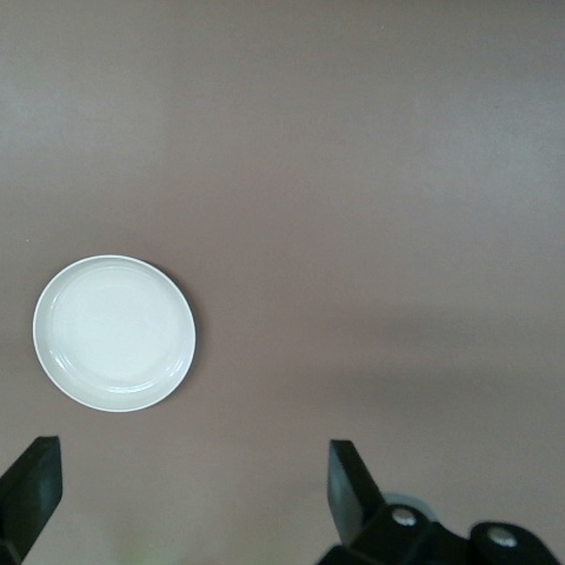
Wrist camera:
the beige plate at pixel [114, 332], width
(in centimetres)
20.0 cm
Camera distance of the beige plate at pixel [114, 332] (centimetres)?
57.6 cm
